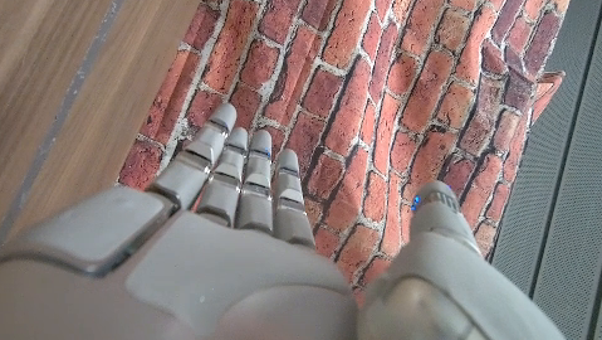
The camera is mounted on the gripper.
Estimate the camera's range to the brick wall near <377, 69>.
Maybe 25.2 inches.
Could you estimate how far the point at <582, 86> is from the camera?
About 54.6 inches.
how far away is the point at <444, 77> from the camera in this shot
Maybe 26.5 inches.
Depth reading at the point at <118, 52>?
Maybe 11.4 inches.
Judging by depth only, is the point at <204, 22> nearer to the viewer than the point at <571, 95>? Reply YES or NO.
YES.
